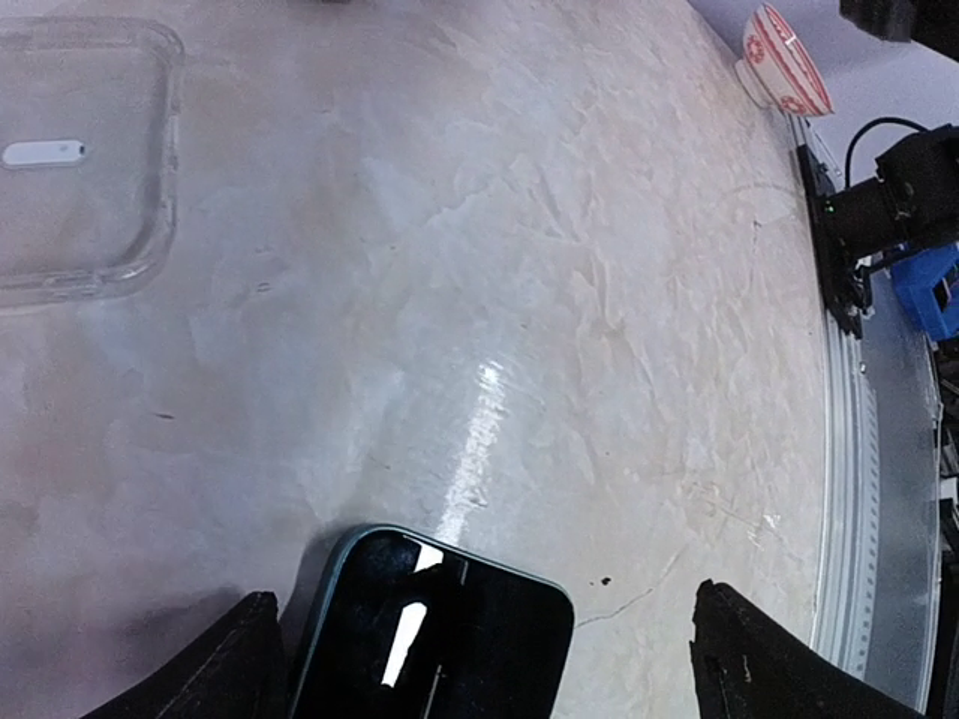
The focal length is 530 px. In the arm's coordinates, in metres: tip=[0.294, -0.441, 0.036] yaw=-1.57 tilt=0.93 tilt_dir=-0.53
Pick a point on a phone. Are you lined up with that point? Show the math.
Phone: pixel (424, 629)
Going straight down, the gripper lands at: (427, 606)
Error right in the image ≈ -0.001 m
Error up in the image ≈ -0.006 m
Image right, in the arm's axes = (cos(yaw), sin(yaw)) = (cos(-1.57), sin(-1.57)) = (0.001, -1.000)
Image up, in the arm's axes = (-sin(yaw), cos(yaw)) = (1.000, 0.001)
Move = error right * image right + error up * image up = -0.001 * (0.001, -1.000) + (-0.006) * (1.000, 0.001) = (-0.006, 0.001) m
Goal = tip + move = (0.294, -0.441) + (-0.006, 0.001) = (0.288, -0.440) m
Distance to move = sqrt((-0.006)^2 + 0.001^2) = 0.006 m
Lined up (within 0.02 m)? 0.006 < 0.02, so yes
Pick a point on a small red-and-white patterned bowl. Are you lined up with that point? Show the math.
Small red-and-white patterned bowl: pixel (776, 74)
Going straight down, the gripper lands at: (427, 606)
Error right in the image ≈ 0.290 m
Error up in the image ≈ 0.343 m
Image right, in the arm's axes = (cos(yaw), sin(yaw)) = (cos(-1.57), sin(-1.57)) = (0.001, -1.000)
Image up, in the arm's axes = (-sin(yaw), cos(yaw)) = (1.000, 0.001)
Move = error right * image right + error up * image up = 0.290 * (0.001, -1.000) + 0.343 * (1.000, 0.001) = (0.343, -0.290) m
Goal = tip + move = (0.294, -0.441) + (0.343, -0.290) = (0.637, -0.731) m
Distance to move = sqrt(0.343^2 + (-0.290)^2) = 0.449 m
Lined up (within 0.02 m)? 0.449 >= 0.02, so no
